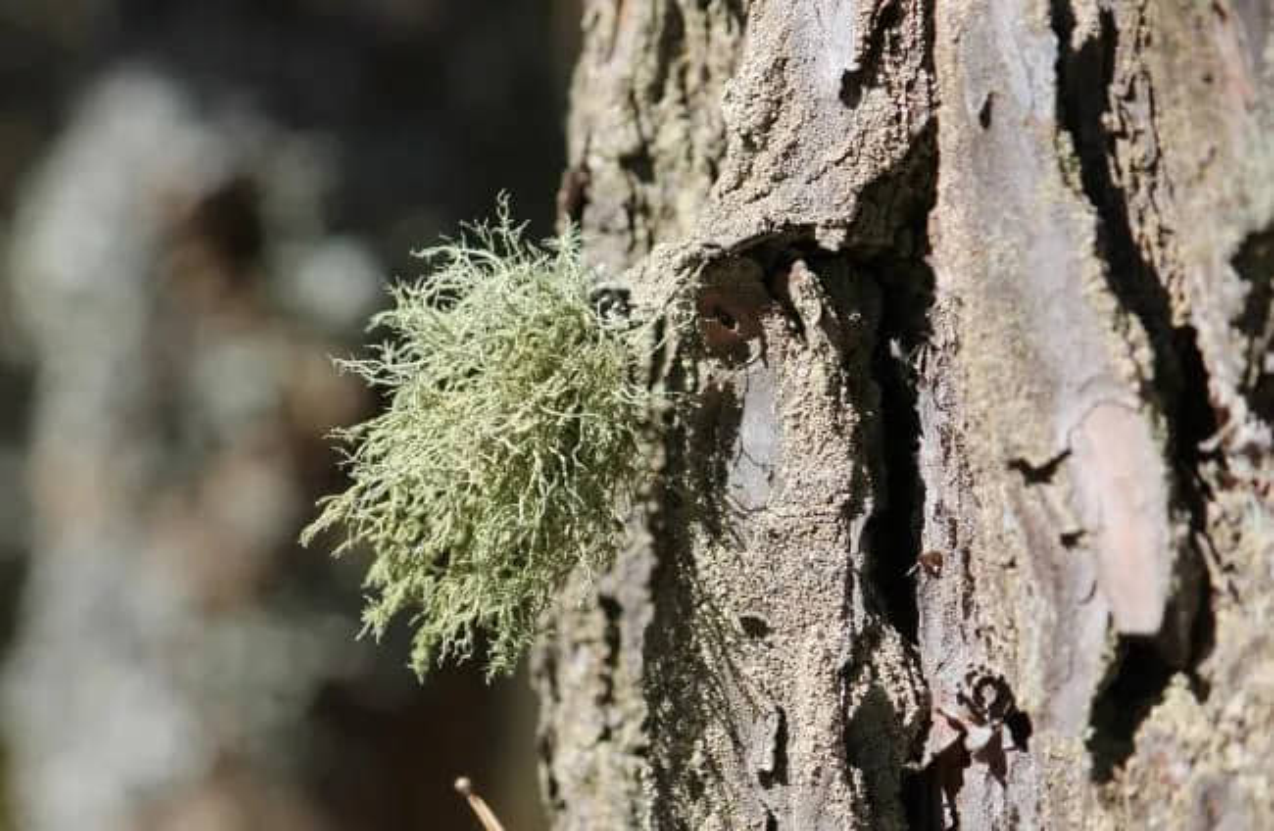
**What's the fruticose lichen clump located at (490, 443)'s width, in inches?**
approximately 1.6 in

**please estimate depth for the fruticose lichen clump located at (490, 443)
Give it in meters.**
approximately 0.285 m

